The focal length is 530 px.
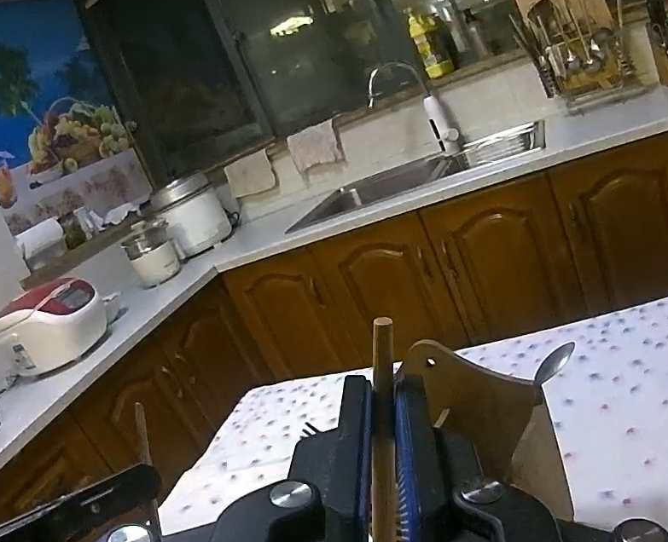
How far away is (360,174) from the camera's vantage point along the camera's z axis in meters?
1.912

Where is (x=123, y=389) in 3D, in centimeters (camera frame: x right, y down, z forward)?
(-54.2, 30.4, 124.8)

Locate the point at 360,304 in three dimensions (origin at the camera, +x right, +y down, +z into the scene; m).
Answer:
(0.076, 0.098, 1.526)

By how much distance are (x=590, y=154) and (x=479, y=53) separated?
696mm

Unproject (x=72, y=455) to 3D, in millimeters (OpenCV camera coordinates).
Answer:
(-614, 428, 1060)

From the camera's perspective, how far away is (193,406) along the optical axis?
1.434 meters

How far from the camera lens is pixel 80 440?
1092 millimetres

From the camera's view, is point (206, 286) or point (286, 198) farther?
point (286, 198)

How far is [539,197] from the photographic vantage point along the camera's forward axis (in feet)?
3.952

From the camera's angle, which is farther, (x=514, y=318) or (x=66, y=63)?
(x=66, y=63)

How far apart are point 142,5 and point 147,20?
0.084m

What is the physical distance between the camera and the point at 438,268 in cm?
138.7

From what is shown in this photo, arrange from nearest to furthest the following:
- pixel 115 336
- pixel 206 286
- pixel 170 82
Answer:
pixel 115 336 < pixel 206 286 < pixel 170 82

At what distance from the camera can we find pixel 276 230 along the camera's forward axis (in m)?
1.732

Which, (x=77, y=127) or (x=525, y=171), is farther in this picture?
(x=77, y=127)

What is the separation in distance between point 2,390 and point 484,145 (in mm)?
1679

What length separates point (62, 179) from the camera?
1.943 meters

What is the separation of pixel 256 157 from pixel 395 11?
780 mm

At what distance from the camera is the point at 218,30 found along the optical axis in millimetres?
2050

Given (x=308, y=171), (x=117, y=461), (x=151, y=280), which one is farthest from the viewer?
(x=308, y=171)

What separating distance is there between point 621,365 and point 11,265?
176.7 centimetres

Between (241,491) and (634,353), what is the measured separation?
46.2 centimetres

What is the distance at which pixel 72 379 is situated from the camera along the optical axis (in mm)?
1152
